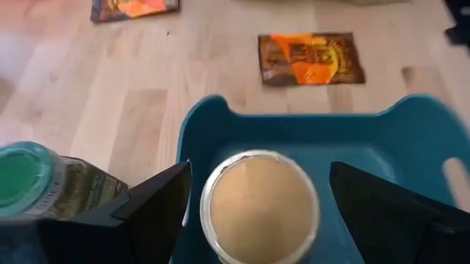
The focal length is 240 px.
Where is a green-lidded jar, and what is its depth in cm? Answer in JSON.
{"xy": [54, 186], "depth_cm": 13.5}
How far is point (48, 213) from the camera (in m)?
0.14
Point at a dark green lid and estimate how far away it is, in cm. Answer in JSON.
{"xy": [25, 157], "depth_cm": 13.5}
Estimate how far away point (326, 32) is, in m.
0.31
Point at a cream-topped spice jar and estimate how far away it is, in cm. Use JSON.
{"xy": [260, 206], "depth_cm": 11.8}
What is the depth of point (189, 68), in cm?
29.5
